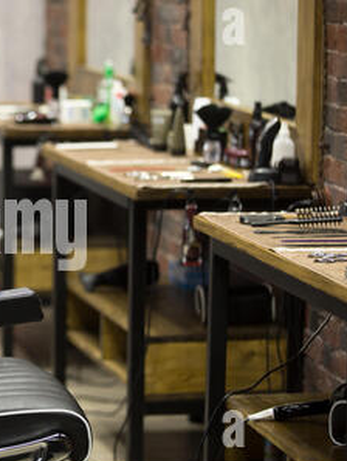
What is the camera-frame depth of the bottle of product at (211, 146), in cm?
385.2
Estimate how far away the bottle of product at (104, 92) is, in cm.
486.3
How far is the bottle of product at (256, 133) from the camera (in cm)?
365.4
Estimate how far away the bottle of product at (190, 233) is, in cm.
351.2
